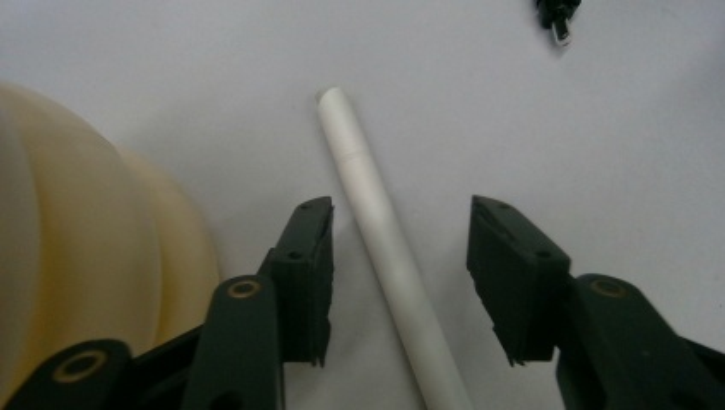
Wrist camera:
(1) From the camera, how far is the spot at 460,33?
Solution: 0.148 metres
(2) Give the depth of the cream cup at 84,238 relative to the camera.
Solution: 0.062 metres
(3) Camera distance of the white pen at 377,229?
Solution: 0.116 metres
